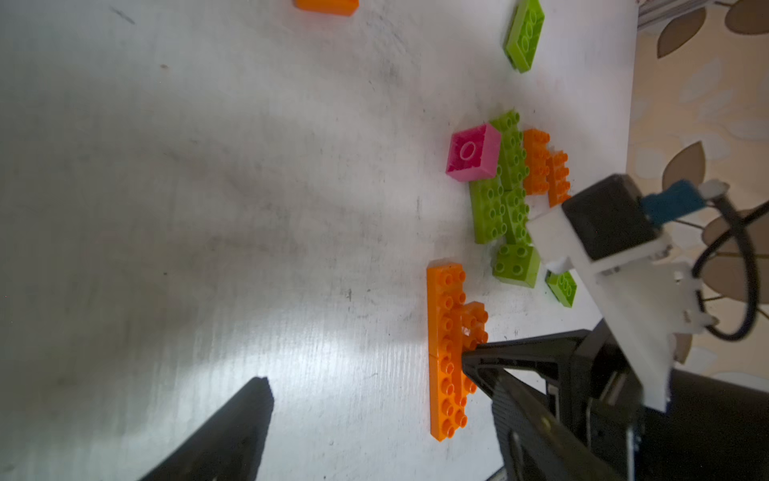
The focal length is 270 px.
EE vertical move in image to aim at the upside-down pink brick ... Up.
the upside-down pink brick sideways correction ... 6.6 centimeters to the right.
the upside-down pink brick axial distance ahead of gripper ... 13.6 centimeters.
